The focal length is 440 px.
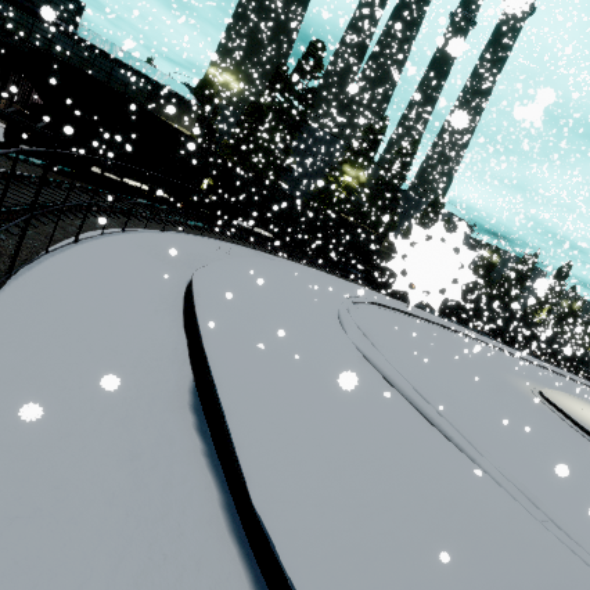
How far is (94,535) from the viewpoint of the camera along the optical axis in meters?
3.32

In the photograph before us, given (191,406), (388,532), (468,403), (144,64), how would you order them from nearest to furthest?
(388,532) < (191,406) < (468,403) < (144,64)

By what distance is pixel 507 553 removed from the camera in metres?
5.18

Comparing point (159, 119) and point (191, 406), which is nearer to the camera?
point (191, 406)

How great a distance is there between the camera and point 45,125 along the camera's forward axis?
19.4 metres

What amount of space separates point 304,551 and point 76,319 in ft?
16.1

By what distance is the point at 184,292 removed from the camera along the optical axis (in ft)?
36.7

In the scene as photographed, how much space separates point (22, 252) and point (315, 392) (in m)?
5.95

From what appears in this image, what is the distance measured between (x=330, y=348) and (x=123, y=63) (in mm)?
32760

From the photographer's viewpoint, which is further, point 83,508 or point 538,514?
point 538,514

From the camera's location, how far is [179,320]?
901 cm

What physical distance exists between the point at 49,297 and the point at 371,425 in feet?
18.3

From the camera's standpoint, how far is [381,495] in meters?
5.27

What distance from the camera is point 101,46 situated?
35.7 metres

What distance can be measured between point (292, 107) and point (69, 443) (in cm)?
4546

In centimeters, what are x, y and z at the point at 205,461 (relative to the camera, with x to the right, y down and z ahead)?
(-102, 195, 520)

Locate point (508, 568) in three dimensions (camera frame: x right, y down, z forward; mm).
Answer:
(2500, 3190, 4867)

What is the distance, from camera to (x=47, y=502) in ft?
11.4

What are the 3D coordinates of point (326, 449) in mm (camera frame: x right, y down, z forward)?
(431, 2059, 5816)

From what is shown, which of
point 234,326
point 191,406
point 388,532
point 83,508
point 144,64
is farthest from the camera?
point 144,64

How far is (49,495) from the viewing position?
354 cm

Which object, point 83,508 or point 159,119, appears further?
point 159,119

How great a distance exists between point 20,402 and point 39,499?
1.34 metres
